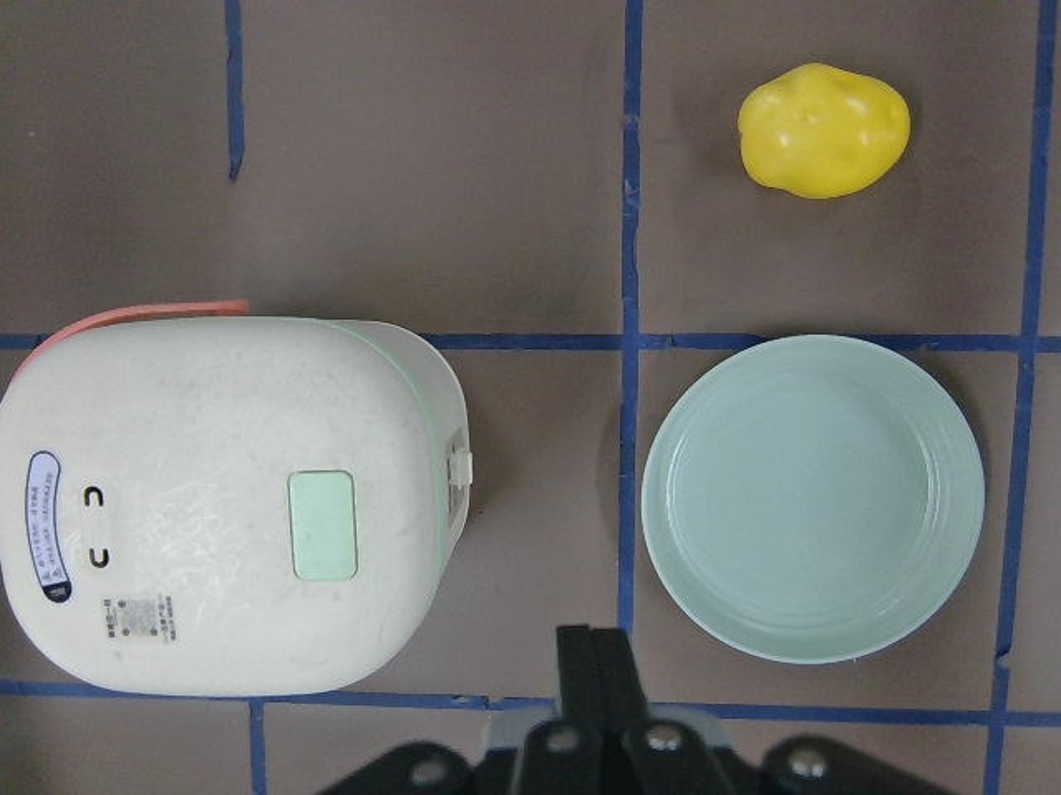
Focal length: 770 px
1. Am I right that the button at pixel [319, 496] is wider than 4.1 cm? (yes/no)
No
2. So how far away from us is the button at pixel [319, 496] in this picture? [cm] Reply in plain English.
From the lens, the button at pixel [319, 496] is about 30.4 cm away.
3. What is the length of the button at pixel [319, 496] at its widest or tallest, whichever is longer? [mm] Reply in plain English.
End to end, the button at pixel [319, 496] spans about 45 mm.
